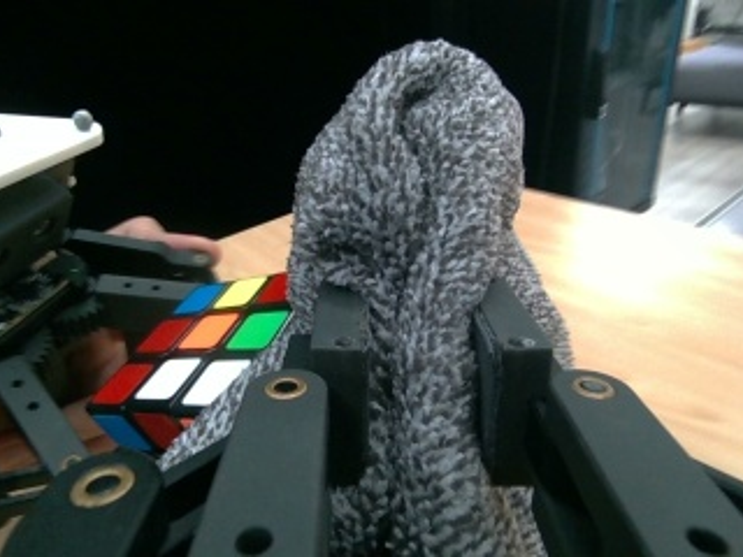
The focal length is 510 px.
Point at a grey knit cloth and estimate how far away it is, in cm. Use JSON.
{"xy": [412, 168], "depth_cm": 8.6}
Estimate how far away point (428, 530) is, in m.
0.076
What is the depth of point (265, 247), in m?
0.537
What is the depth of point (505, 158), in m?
0.088
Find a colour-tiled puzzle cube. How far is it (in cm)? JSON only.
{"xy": [196, 353], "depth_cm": 13.6}
